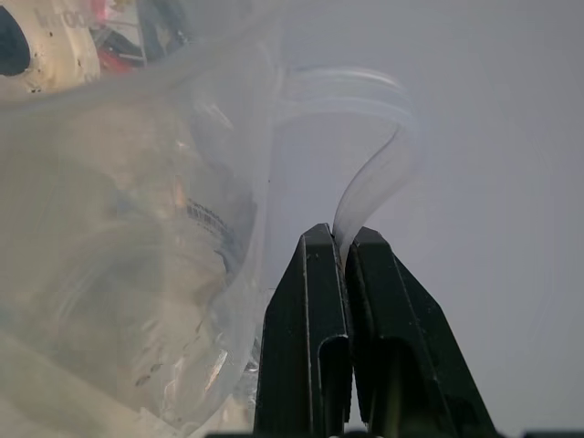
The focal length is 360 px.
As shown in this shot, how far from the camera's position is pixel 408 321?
0.062m

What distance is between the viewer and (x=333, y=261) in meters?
0.074

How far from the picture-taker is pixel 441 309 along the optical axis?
0.071 meters

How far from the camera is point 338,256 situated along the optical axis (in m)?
0.079

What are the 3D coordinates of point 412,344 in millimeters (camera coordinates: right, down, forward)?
(21, 21, 58)

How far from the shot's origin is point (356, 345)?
0.219ft

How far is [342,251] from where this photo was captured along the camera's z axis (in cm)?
8.3

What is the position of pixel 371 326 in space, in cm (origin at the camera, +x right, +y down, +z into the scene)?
(1.4, 1.8, 6.1)

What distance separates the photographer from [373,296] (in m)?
0.065

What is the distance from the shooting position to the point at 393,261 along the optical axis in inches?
2.92

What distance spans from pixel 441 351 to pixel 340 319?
0.018 m

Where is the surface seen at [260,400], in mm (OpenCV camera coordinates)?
(-4, 30, 58)

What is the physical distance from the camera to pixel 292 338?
62 mm
